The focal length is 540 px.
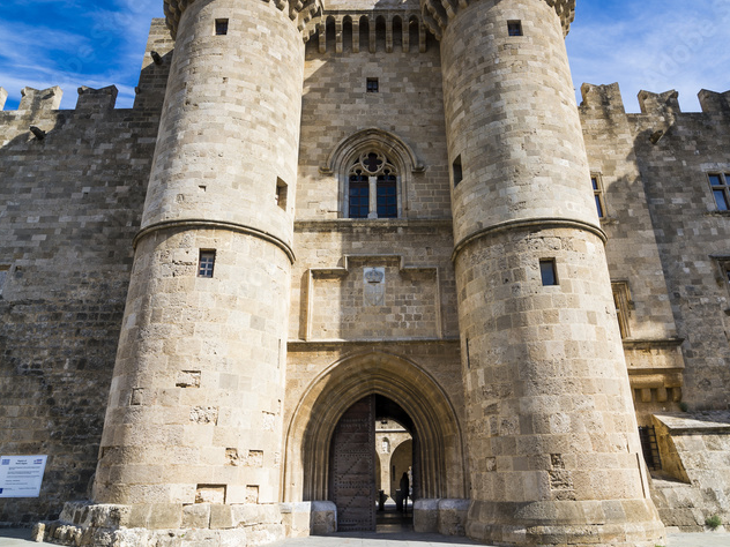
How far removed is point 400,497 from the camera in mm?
21423

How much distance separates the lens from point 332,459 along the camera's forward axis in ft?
38.9

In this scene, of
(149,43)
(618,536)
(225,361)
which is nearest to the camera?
(618,536)

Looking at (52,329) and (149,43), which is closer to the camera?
(52,329)

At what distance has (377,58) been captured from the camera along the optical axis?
14.9 m

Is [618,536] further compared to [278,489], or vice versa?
[278,489]

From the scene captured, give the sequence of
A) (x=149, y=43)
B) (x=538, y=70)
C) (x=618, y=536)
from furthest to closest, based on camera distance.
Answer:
(x=149, y=43), (x=538, y=70), (x=618, y=536)

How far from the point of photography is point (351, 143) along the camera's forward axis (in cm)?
1383

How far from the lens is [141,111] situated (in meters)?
15.3

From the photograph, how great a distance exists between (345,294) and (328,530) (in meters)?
4.72

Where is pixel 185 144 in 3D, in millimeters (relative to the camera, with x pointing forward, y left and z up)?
(11161, 3667, 2675)

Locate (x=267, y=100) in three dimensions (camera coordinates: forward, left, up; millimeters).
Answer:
(12128, 2184, 3935)

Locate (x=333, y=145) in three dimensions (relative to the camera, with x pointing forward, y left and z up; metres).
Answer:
(13.68, 0.78, 3.29)

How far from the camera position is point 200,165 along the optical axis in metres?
10.9

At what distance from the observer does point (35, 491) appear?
39.2ft

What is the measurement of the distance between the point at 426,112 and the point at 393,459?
19.9m

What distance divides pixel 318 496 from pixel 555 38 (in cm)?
1168

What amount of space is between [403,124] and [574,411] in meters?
8.44

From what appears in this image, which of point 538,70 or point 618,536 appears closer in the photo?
point 618,536

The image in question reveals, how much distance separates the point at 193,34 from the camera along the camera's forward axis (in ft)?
41.6

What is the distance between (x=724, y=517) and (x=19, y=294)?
52.1 feet

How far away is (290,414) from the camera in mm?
11238

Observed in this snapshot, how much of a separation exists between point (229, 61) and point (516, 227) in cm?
744
